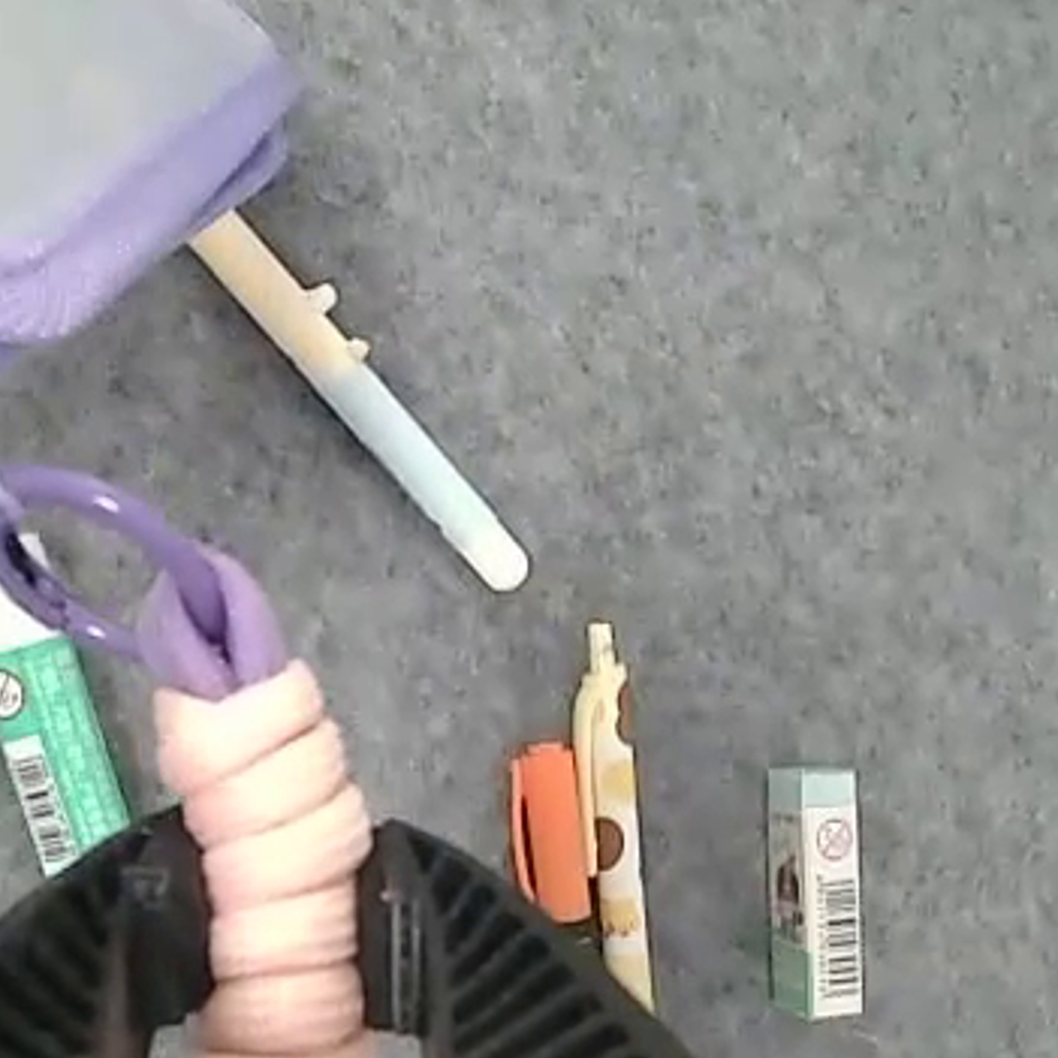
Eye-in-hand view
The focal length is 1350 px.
Range to the glue stick near (31, 715)? Tell me briefly. Answer: I'd estimate 262 mm.
How far does the pale pen near (363, 411) lie from the point of view of this shot? Tell me briefly. Answer: The pale pen near (363, 411) sits about 295 mm away.
How wide do my fingers need to spread to hold the small green box near (818, 884)? Tell me briefly. Answer: About 21 mm, judging by the image.
Where along the depth axis is the patterned pen near (601, 821), counting from the camera? Tell me briefly. Answer: Estimated at 315 mm.
How long is the small green box near (818, 884)? Tell me briefly. Answer: 60 mm, roughly.
